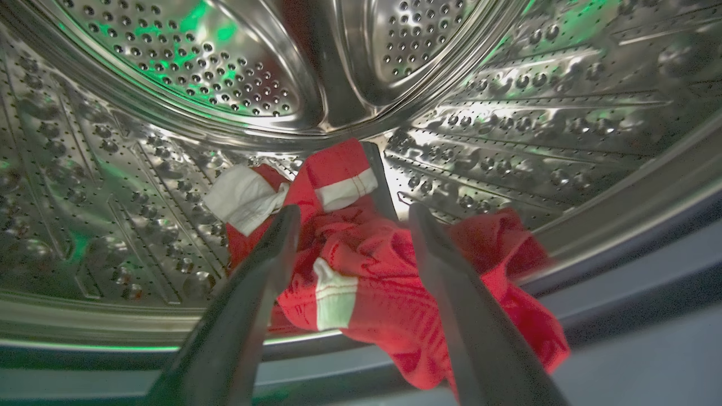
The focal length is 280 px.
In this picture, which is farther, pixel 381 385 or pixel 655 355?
pixel 381 385

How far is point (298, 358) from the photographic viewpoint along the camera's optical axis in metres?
0.154

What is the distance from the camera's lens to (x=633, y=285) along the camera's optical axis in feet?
0.356

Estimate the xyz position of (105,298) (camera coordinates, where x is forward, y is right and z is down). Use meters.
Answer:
(0.140, -0.132, 0.053)

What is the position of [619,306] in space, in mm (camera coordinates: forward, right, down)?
(109, 106, 45)

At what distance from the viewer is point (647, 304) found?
0.103 m

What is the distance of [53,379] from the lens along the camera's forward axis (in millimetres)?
106

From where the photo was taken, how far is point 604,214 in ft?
0.424

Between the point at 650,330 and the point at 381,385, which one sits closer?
the point at 650,330

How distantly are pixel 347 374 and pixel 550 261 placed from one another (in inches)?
4.70

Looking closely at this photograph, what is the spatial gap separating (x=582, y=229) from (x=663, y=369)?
0.061 m

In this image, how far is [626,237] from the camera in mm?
117

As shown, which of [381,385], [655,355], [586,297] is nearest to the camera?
[655,355]

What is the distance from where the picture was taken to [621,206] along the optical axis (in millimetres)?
125

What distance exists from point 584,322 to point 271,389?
0.497ft

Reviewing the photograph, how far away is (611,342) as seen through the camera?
0.106 meters

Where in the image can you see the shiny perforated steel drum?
(507, 113)
